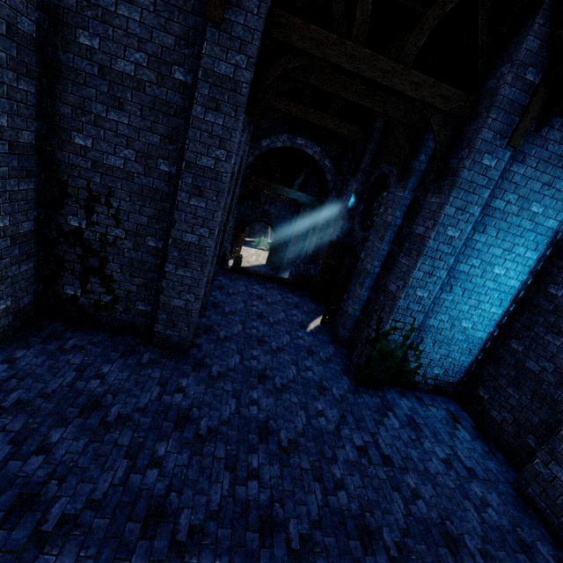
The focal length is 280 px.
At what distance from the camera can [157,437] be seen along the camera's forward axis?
4559 mm

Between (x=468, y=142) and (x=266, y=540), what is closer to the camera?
(x=266, y=540)

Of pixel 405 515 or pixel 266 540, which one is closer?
pixel 266 540

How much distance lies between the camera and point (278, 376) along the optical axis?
6.89 m

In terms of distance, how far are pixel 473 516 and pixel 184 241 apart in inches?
289

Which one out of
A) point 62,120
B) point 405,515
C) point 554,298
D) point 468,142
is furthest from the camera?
point 554,298

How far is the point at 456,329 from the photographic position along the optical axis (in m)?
7.43

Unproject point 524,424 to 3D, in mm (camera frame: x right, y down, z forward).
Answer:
(5535, 3253, 6406)

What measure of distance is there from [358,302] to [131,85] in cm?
747

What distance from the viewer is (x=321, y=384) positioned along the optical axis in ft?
23.2

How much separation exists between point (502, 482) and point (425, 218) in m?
5.88

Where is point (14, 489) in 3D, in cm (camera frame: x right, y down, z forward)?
(-325, 254, 343)

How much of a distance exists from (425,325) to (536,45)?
5852 millimetres

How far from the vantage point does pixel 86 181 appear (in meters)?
5.39

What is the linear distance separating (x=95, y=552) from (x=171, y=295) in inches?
158

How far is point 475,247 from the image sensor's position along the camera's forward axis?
21.7 ft

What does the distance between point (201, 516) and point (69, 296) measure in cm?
516

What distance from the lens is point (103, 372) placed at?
17.8 feet

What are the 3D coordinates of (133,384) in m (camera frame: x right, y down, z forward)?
(-2.82, 1.97, 5.36)

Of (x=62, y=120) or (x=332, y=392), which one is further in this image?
(x=332, y=392)

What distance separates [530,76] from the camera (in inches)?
202

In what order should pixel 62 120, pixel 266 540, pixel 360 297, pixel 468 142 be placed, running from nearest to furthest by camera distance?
pixel 266 540 → pixel 62 120 → pixel 468 142 → pixel 360 297

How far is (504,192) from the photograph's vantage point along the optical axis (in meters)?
6.18
